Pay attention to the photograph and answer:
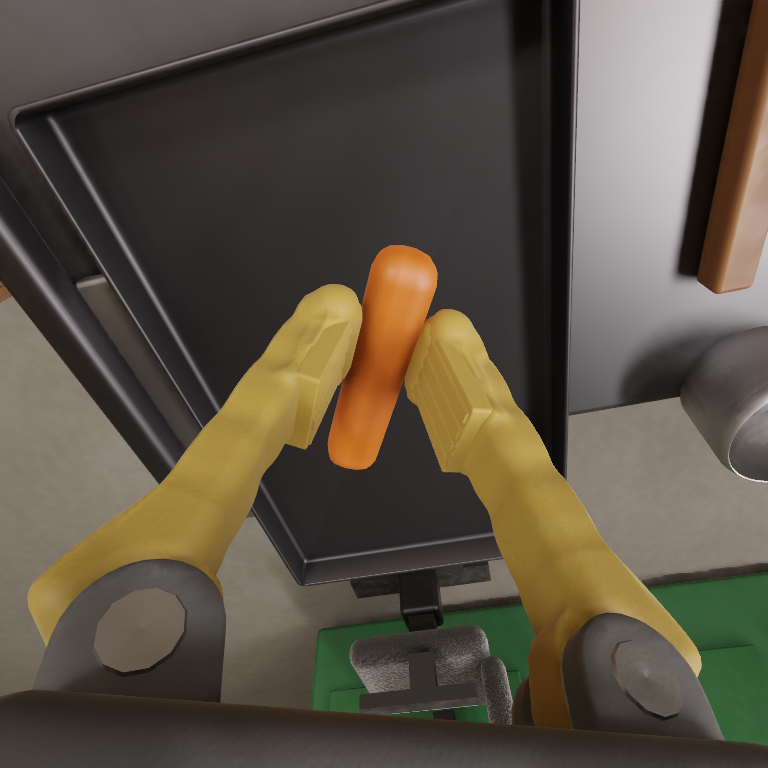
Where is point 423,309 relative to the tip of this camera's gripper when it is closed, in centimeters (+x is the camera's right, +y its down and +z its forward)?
(1.0, -0.7, -1.4)

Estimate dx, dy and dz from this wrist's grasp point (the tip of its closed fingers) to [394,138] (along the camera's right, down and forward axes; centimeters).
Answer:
(0.7, -15.7, 18.0)

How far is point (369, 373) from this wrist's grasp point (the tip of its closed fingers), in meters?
0.011

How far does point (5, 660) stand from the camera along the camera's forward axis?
102.44 inches

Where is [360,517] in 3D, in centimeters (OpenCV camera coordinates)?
(-2.9, 16.5, 56.4)

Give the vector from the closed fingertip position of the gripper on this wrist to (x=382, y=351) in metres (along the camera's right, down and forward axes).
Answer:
(-0.001, 0.004, -0.009)

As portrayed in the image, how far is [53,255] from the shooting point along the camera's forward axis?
1.178 ft

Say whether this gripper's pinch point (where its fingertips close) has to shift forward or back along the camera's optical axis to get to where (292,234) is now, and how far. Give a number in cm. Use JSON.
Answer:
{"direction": "forward", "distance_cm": 21.8}

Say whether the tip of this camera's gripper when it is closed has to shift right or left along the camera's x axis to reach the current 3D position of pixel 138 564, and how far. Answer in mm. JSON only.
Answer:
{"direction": "left", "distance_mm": 31}

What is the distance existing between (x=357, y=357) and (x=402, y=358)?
13 mm

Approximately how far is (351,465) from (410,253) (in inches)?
2.93

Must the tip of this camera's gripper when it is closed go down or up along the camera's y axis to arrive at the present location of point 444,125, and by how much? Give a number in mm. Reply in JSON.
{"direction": "up", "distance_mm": 164}

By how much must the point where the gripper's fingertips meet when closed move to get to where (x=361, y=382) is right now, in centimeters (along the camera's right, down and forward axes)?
(-0.7, 1.2, -0.1)

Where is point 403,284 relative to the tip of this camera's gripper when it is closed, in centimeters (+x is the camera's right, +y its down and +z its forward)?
(0.5, -1.2, -2.0)

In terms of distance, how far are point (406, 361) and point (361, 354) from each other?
1.3 centimetres

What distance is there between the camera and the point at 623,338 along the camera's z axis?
42.1cm

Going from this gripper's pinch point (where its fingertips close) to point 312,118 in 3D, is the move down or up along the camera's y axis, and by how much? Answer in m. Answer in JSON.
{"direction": "up", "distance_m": 0.166}

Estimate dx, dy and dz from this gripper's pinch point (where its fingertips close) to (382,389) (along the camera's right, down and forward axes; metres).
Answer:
(-0.001, 0.014, 0.000)

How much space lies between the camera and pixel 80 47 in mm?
286

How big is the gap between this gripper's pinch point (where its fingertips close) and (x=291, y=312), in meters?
0.275
